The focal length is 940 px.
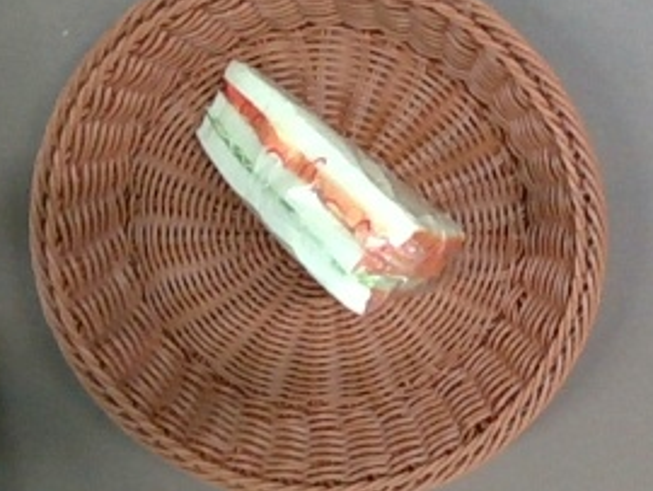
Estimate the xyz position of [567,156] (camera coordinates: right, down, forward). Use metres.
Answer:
(0.119, -0.044, 0.454)

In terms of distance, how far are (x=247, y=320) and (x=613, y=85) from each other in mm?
242

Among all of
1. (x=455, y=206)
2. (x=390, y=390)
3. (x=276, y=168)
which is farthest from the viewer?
(x=390, y=390)

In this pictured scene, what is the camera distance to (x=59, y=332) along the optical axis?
1.663 ft

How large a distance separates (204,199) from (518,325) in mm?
185

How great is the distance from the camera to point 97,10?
1.696ft

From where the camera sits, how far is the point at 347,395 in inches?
21.56

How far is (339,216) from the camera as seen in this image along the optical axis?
1.383 ft

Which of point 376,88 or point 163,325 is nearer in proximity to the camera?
point 376,88

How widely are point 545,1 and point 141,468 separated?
1.185ft

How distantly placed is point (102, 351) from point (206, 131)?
0.131 m

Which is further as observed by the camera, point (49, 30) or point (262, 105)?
point (49, 30)

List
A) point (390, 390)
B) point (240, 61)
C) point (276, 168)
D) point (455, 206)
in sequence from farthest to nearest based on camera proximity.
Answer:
point (390, 390) > point (455, 206) > point (240, 61) > point (276, 168)

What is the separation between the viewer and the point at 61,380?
1.882 ft

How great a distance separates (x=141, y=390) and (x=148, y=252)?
0.247 ft

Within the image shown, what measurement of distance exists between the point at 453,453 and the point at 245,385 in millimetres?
128

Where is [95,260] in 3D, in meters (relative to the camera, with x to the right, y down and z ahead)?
(-0.121, 0.008, 0.518)

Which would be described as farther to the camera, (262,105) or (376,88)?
(376,88)

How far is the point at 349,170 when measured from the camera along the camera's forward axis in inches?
16.73

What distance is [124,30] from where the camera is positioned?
0.463 m

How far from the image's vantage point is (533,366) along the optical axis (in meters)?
0.494

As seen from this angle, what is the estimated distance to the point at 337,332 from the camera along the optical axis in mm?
536

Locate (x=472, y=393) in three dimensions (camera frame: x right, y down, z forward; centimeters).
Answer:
(8.2, 8.2, 52.0)
